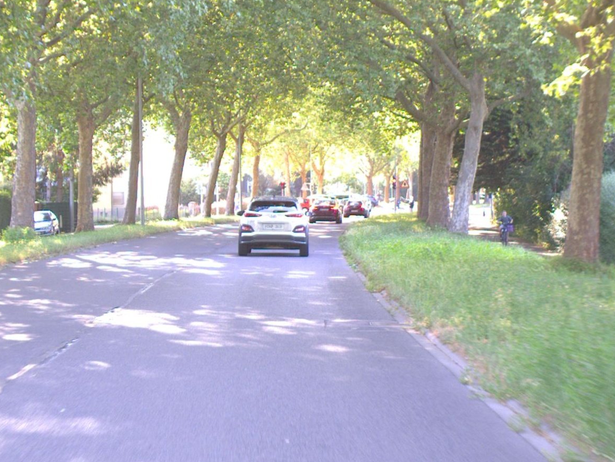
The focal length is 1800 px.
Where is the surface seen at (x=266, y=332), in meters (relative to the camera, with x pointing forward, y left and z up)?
(19.78, 0.45, -1.10)

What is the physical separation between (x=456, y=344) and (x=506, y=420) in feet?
19.8

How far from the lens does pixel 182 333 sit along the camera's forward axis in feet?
64.2

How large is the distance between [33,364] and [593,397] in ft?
21.7

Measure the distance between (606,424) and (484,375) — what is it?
465cm

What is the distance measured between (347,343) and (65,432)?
306 inches

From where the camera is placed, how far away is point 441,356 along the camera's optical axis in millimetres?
17238

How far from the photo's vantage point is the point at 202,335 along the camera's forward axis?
19.3 meters

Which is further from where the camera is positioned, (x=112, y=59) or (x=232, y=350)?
(x=112, y=59)

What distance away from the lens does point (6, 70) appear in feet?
164

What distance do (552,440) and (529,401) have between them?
1.68 meters

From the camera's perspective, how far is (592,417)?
34.2ft

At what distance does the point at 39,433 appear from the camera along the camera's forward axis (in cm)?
1123

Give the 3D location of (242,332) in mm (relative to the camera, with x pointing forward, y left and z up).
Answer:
(19731, 711, -1103)

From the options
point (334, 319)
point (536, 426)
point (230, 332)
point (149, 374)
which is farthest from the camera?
point (334, 319)

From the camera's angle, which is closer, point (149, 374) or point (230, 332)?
point (149, 374)

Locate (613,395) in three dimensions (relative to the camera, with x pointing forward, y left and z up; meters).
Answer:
(10.21, -1.71, -0.92)

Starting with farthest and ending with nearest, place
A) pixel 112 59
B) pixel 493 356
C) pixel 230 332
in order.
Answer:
1. pixel 112 59
2. pixel 230 332
3. pixel 493 356

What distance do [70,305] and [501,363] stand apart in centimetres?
1009

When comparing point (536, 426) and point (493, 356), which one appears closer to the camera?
point (536, 426)

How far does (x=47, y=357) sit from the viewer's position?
16370 millimetres

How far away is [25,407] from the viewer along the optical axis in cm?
1254

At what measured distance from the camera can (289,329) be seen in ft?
66.7
